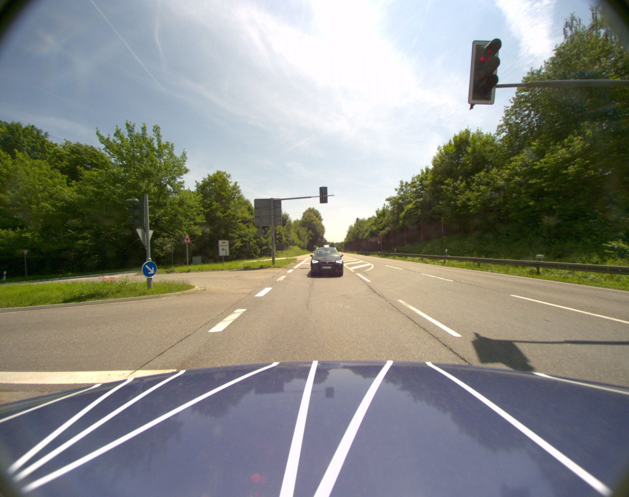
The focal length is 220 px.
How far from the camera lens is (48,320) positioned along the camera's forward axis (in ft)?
19.2

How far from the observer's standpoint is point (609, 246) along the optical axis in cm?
1096

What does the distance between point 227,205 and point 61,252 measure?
2082cm

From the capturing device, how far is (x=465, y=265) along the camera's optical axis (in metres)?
16.9

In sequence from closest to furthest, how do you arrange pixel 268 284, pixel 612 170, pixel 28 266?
pixel 268 284 → pixel 612 170 → pixel 28 266

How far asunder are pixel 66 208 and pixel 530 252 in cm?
4083

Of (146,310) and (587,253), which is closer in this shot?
(146,310)

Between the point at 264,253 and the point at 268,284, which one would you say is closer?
the point at 268,284

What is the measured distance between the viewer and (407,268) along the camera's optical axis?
1706 centimetres

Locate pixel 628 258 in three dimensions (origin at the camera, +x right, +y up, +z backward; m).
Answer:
(14.05, -0.32, -9.91)

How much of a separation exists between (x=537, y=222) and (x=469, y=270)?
6.00 metres

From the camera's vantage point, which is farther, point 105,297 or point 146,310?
point 105,297

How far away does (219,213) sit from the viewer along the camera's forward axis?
96.0 ft

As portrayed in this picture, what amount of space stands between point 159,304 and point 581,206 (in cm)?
2100

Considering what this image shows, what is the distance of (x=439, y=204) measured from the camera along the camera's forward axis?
2788 cm

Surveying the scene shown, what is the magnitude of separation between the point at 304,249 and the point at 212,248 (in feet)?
152

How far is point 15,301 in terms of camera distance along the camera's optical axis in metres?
7.54

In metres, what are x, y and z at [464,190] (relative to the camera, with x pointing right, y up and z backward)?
(14.68, 5.95, -21.73)

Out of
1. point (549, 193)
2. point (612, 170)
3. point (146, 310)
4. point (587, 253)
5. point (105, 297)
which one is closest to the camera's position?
point (146, 310)

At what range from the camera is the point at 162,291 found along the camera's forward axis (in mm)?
8001

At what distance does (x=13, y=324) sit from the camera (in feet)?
18.6

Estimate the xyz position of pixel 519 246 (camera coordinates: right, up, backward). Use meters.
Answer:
(14.75, 0.32, -15.97)

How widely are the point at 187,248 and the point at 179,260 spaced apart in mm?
5422
